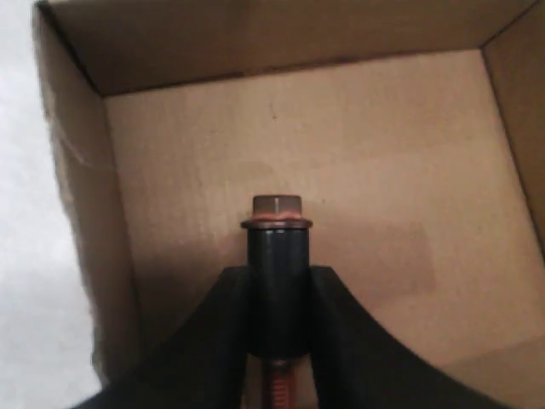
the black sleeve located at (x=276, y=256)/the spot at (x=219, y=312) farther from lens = black sleeve located at (x=276, y=256)
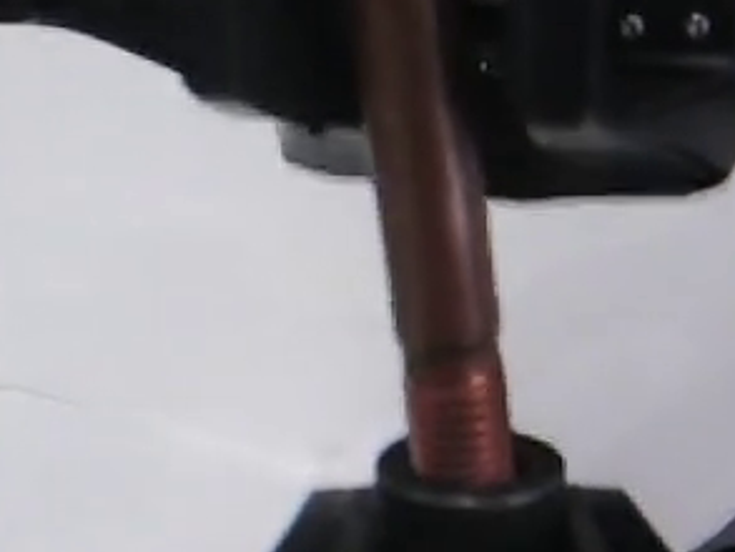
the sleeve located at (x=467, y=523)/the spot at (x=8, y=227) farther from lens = spot at (x=8, y=227)
